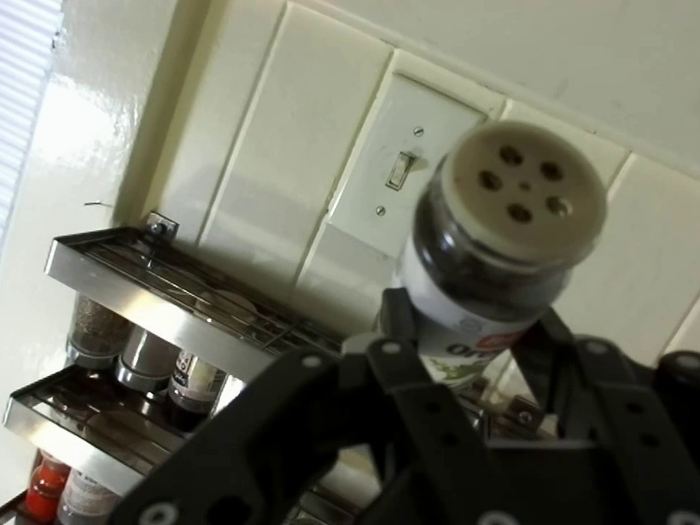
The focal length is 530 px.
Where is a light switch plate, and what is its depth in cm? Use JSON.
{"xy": [418, 121], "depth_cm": 34.2}
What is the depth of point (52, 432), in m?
0.347
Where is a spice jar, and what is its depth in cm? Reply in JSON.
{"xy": [100, 329], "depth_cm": 37.3}
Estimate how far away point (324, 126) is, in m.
0.355
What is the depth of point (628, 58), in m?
0.306
